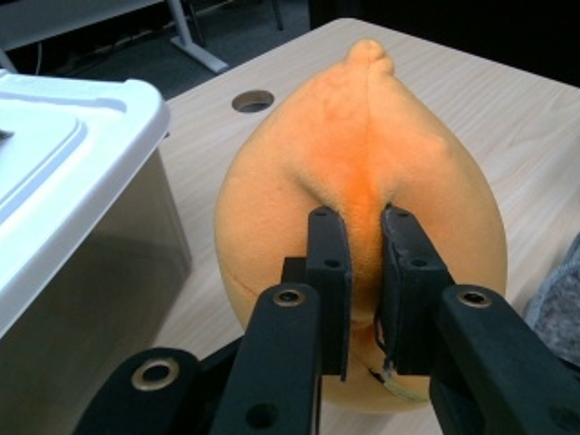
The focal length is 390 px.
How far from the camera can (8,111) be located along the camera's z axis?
0.226 meters

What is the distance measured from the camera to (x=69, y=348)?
20.4 cm

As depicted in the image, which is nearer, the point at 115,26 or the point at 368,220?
the point at 368,220

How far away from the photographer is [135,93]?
0.222m

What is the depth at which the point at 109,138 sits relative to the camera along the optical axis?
7.67 inches

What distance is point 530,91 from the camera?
41.5 cm

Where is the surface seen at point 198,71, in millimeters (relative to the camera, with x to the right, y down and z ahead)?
(-426, -689, 1898)

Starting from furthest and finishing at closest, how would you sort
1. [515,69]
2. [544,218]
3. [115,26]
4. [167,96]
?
1. [115,26]
2. [167,96]
3. [515,69]
4. [544,218]

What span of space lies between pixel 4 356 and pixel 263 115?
329mm

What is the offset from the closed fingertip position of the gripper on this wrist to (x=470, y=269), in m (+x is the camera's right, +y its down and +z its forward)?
(0.037, 0.009, 0.006)

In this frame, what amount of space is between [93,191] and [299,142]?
0.108m

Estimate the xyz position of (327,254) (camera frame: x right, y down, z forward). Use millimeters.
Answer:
(8, 8, 82)

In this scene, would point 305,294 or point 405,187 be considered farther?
point 405,187

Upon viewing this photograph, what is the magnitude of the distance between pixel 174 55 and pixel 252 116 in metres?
1.841

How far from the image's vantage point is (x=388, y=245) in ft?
0.280

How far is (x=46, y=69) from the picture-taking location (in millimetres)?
1976

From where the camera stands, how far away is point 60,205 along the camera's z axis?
166mm

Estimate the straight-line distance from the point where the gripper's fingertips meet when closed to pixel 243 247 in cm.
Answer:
3.3

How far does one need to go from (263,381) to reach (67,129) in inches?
7.64

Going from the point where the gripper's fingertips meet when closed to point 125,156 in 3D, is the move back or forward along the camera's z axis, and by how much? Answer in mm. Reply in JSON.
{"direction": "forward", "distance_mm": 78}

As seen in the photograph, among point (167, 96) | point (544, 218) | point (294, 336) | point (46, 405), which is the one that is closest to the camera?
point (294, 336)

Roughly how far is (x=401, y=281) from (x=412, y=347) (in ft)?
0.046

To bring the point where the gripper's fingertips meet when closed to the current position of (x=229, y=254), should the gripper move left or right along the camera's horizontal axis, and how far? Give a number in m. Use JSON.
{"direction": "left", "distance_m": 0.037}

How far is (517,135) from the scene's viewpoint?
36.8 centimetres

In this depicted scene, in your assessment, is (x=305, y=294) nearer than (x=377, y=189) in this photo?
Yes

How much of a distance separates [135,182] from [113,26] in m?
2.318

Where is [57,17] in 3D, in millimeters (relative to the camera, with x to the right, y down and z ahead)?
(-988, -856, 1764)
